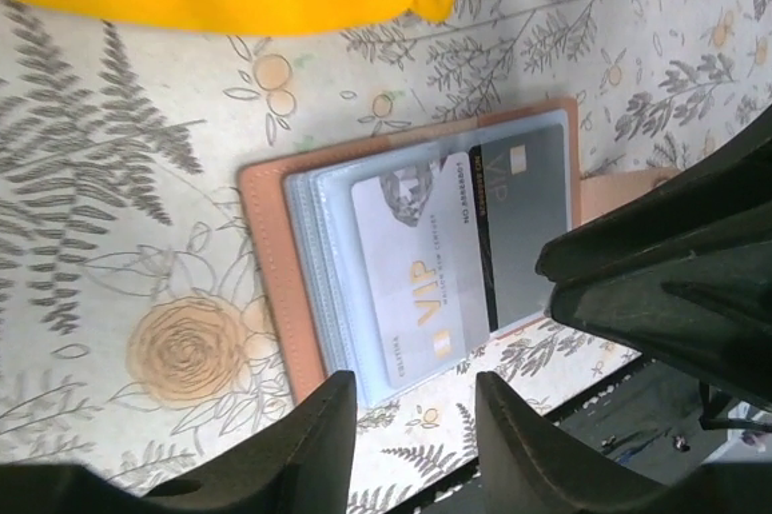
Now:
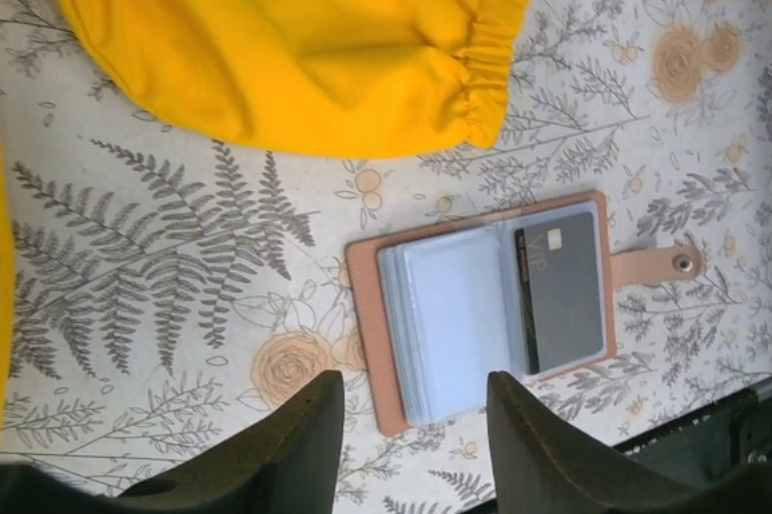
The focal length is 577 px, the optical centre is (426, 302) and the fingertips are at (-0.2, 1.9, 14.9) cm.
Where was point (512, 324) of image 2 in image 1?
[467, 272]
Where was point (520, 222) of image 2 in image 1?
[475, 136]
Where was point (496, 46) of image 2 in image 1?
out of view
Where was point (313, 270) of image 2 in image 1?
[203, 208]
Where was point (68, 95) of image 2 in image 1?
out of view
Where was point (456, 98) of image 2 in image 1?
out of view
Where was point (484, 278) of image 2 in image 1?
[430, 213]
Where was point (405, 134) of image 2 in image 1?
out of view
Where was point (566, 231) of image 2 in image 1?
[532, 150]
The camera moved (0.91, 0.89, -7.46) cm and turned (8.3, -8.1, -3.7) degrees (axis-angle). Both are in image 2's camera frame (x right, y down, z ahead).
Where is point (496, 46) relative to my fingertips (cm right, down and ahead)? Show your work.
In image 1: out of view, so can't triangulate
Depth by eye ≈ 27.2 cm
Right of the camera = (x − centre x) × depth ÷ focal length = (496 − 426) × 27.2 ÷ 577 = 3.3 cm
Down from the camera = (y − centre y) × depth ÷ focal length = (46 − 302) × 27.2 ÷ 577 = -12.1 cm
Offset = (right, down, depth) − fingertips = (3.3, -12.1, 27.2) − (-0.2, 1.9, 14.9) = (3.5, -14.0, 12.3) cm
Between the fingers? no
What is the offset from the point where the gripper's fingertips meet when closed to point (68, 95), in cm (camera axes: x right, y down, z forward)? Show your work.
In image 1: out of view, so can't triangulate
Depth by eye ≈ 22.0 cm
Right of the camera ≈ -13.8 cm
Down from the camera ≈ -8.0 cm
Offset = (right, down, depth) − fingertips = (-13.8, -8.0, 22.0) − (-0.2, 1.9, 14.9) = (-13.6, -9.9, 7.1) cm
Between the fingers? no
